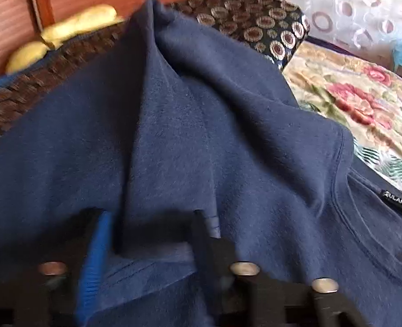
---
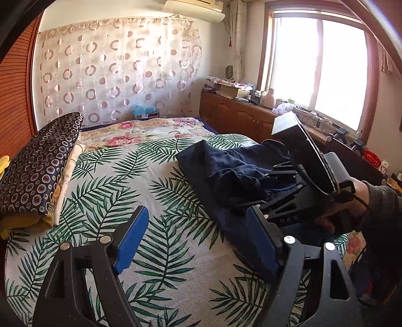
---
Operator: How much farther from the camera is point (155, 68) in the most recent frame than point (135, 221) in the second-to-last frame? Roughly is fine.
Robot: 153 cm.
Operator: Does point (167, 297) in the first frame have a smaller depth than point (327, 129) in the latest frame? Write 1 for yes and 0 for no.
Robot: 1
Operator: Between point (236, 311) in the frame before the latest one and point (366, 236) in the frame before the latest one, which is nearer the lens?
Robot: Point (236, 311) in the frame before the latest one.
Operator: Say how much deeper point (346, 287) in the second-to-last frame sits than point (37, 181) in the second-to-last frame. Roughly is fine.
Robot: 3 cm.
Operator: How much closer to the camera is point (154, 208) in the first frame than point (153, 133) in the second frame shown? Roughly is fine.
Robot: 102 cm.
